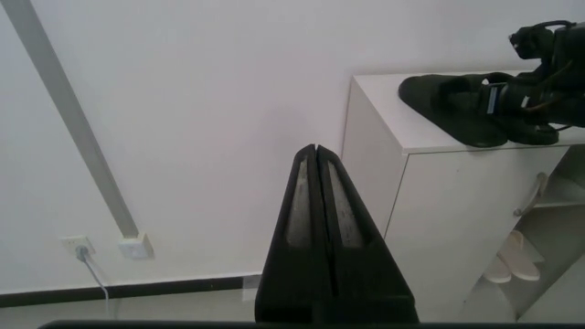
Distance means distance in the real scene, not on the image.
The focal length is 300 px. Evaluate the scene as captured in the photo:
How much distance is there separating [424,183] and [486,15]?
0.392 m

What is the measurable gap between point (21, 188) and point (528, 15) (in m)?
1.146

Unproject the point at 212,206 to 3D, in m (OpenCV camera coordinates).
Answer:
(-0.205, 0.096, 0.778)

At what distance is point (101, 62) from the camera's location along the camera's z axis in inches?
21.60

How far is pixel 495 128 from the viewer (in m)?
0.401

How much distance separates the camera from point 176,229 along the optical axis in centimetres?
82.0

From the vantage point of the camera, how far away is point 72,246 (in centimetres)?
82.4

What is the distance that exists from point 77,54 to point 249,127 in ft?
1.106

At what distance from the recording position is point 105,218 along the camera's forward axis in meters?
0.775

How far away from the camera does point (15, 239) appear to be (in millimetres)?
798

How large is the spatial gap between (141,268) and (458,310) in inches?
34.34

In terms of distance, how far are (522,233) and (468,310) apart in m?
0.258

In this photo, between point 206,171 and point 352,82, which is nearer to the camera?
point 352,82

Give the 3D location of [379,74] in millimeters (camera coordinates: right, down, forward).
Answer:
(178, -191, 606)

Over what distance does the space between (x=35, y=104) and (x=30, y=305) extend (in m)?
0.761

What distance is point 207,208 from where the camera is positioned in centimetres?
78.4

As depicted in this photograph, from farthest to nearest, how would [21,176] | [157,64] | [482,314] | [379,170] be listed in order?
[482,314] > [21,176] > [157,64] > [379,170]

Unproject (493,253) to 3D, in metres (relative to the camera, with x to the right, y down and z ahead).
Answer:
(0.378, 0.159, 0.562)

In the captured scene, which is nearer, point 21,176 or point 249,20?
point 249,20

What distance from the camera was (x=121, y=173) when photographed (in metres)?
0.691

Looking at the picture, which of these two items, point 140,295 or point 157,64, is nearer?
point 157,64

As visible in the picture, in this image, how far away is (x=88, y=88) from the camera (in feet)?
1.880

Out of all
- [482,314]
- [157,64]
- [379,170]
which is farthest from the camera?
[482,314]
